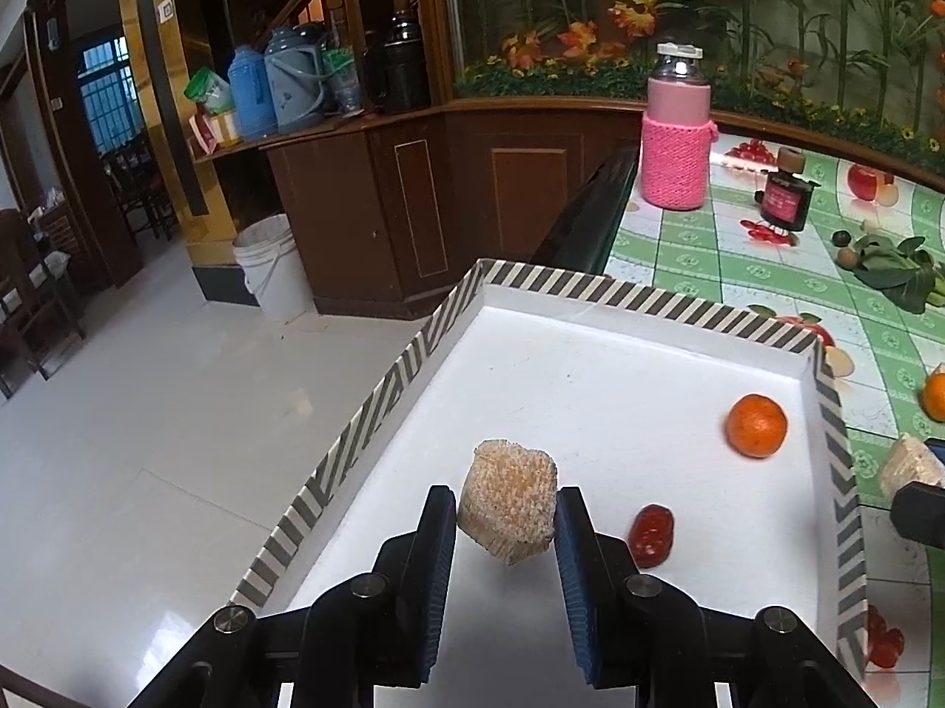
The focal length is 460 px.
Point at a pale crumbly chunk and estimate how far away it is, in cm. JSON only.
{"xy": [508, 498], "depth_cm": 11.3}
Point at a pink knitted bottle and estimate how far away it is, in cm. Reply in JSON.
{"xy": [678, 132], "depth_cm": 38.3}
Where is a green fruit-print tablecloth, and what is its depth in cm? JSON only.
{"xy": [729, 265], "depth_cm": 36.3}
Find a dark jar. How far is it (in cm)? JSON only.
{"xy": [786, 199], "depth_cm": 39.7}
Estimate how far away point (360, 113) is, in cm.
119.0
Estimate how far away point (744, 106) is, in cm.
97.4
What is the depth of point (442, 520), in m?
0.10
